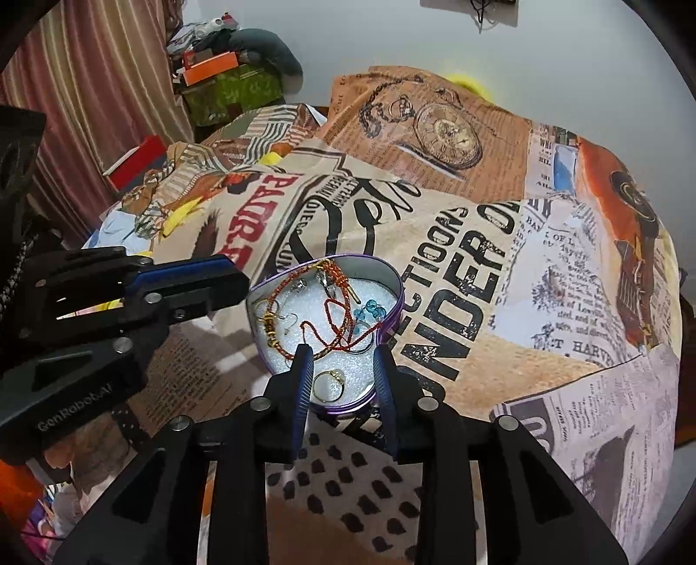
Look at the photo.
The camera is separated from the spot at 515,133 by 41.1 centimetres.
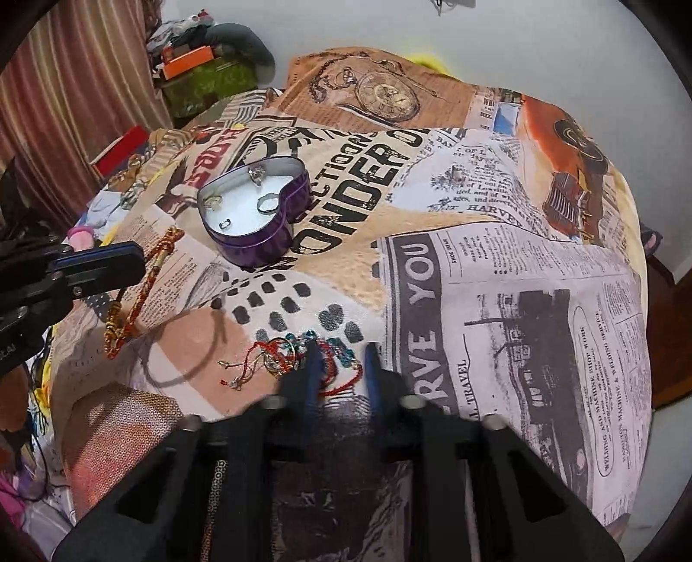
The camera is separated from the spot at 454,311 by 13.6 centimetres.
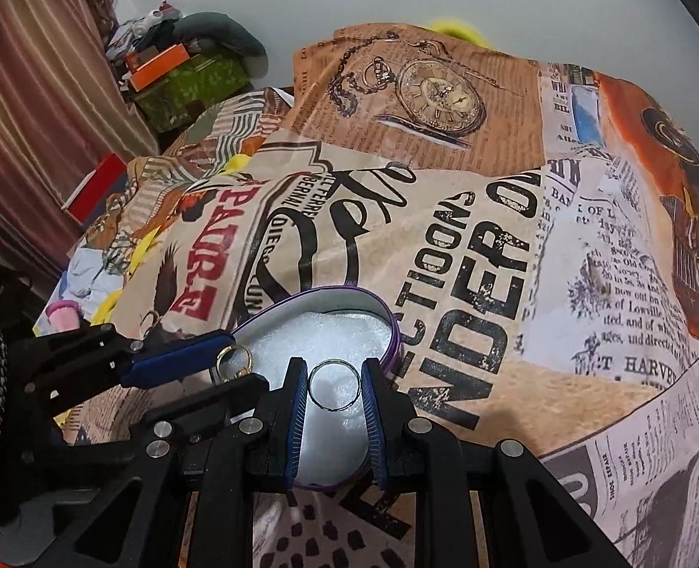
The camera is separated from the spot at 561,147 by 31.5 centimetres.
